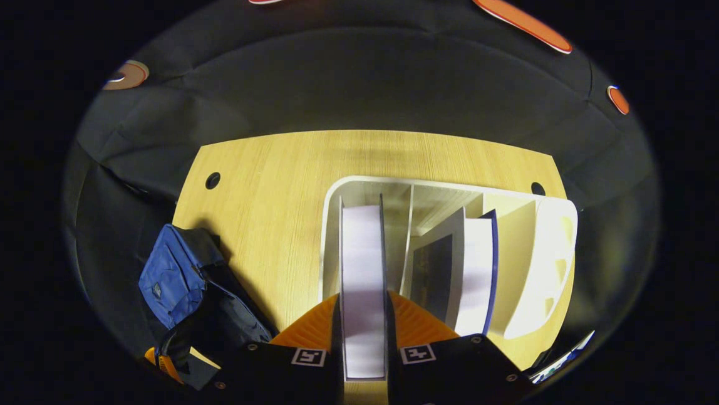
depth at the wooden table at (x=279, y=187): 16.0 inches
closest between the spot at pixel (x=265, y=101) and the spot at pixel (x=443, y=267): the spot at pixel (x=443, y=267)
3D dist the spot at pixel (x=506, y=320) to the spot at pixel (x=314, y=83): 19.5 inches
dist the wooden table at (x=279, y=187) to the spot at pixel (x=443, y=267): 14.3 inches
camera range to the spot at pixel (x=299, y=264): 13.6 inches
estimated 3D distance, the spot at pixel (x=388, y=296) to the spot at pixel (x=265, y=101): 15.7 inches
